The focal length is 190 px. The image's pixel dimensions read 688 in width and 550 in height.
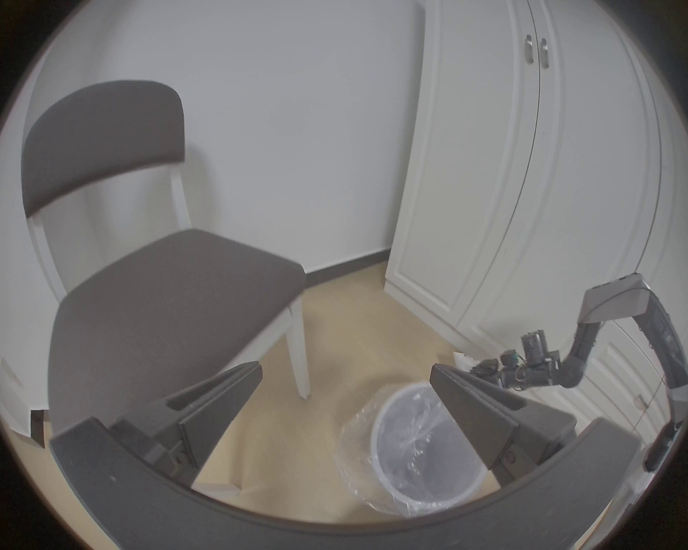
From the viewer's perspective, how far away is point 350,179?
2.414 ft

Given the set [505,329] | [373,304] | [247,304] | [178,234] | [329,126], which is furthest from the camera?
[373,304]

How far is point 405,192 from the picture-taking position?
2.183 ft

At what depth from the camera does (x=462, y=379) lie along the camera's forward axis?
0.064 metres

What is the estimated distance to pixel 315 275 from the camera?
2.940 ft

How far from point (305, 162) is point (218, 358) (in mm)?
659

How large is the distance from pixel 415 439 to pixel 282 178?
81.7cm

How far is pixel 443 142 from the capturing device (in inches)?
18.70

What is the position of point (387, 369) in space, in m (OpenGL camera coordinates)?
(0.151, -0.324, -0.590)

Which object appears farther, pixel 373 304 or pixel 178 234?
pixel 373 304

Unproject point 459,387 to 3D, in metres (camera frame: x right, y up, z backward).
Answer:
(0.047, -0.046, -0.061)

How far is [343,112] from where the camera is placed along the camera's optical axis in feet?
1.813

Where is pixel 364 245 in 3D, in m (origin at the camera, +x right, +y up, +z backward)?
(0.111, 0.165, -1.006)

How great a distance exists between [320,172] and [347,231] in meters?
0.314

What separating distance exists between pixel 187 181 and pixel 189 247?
312 millimetres

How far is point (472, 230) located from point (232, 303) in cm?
64.0

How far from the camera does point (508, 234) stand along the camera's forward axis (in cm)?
41.3

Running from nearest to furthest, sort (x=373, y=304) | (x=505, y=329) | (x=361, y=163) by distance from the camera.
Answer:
(x=505, y=329) < (x=361, y=163) < (x=373, y=304)

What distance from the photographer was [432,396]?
31.5 cm

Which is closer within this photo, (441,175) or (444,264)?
(441,175)

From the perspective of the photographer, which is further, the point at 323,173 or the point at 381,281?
the point at 381,281

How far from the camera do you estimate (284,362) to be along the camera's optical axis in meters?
0.573

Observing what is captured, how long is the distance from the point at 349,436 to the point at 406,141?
1.147 m
